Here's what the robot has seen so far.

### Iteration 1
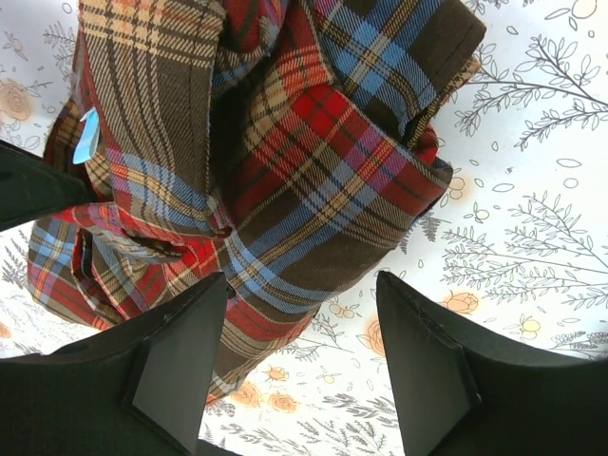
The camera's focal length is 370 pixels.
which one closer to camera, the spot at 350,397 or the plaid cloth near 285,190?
The plaid cloth near 285,190
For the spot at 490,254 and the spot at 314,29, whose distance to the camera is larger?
The spot at 490,254
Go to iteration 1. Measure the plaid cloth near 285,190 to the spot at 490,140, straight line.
Roughly 4.6 in

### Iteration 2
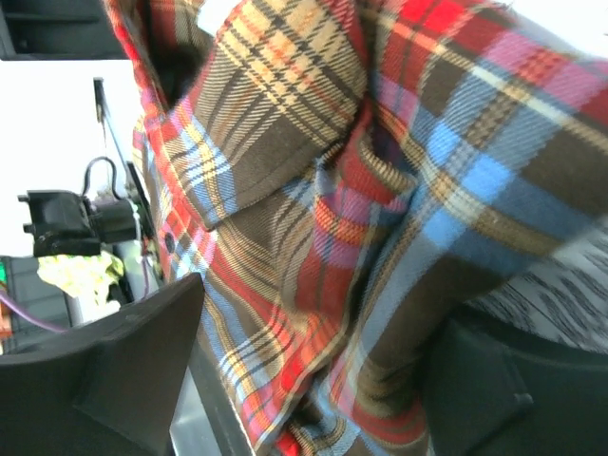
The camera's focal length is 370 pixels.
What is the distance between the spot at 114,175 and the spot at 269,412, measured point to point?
Roughly 25.4 in
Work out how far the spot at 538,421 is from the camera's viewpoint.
Roughly 2.5 in
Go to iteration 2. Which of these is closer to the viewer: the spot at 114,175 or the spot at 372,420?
The spot at 372,420
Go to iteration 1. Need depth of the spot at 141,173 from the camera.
Roughly 5.5 in
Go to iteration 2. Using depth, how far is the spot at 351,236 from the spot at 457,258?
Roughly 1.1 in
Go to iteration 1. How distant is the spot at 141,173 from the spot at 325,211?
Roughly 2.9 in
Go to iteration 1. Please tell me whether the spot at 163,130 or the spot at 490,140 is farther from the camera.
The spot at 490,140
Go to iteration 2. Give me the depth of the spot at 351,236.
Roughly 4.0 in
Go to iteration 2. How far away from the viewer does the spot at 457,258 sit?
Roughly 3.4 in
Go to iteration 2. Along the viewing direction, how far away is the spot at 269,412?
Roughly 6.2 in
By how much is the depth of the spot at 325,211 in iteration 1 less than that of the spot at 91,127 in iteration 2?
23.6 in
